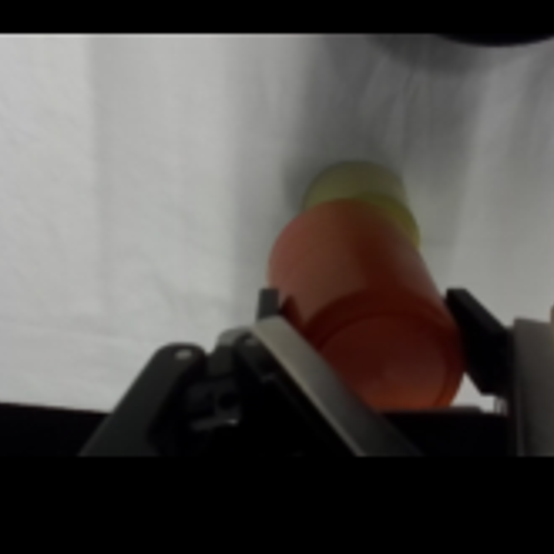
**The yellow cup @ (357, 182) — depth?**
Depth: 23.9cm.

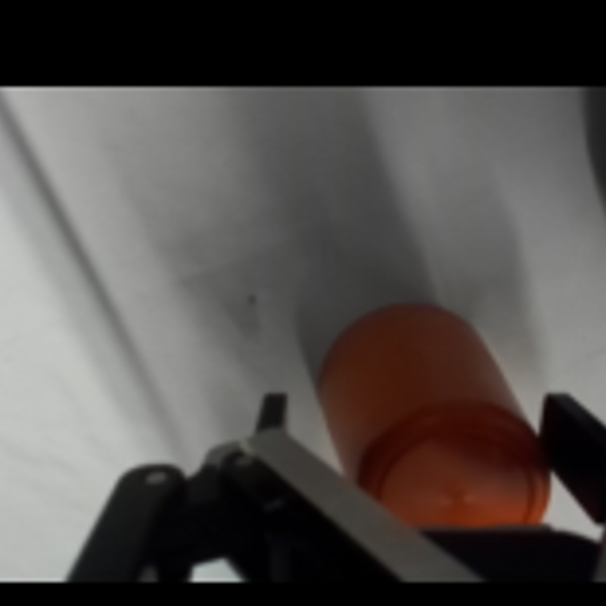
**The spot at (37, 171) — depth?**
Depth: 19.6cm.

